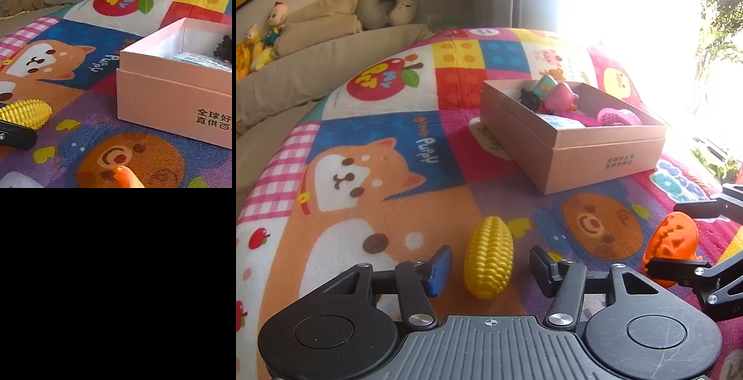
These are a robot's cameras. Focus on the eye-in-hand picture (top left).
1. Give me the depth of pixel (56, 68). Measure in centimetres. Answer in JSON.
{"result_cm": 38.8}
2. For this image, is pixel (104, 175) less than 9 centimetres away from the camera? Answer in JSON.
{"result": false}
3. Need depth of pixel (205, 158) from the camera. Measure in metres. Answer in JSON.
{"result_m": 0.202}
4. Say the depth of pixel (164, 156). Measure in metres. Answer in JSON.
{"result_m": 0.207}
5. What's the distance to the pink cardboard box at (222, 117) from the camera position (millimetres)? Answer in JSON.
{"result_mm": 200}
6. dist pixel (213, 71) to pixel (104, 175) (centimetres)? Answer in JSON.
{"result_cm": 11.3}
